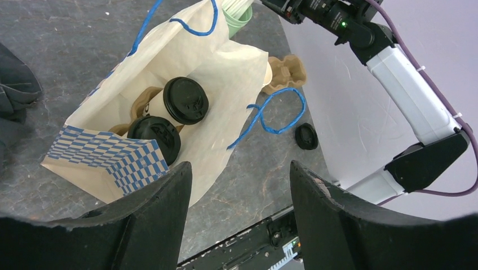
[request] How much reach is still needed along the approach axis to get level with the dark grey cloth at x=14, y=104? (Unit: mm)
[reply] About 170 mm.
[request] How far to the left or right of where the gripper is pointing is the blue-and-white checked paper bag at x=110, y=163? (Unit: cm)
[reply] Estimate: 17.6 cm to the left.
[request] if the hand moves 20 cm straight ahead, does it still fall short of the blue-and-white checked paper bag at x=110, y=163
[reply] no
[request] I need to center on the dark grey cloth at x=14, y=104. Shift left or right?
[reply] Should be left.
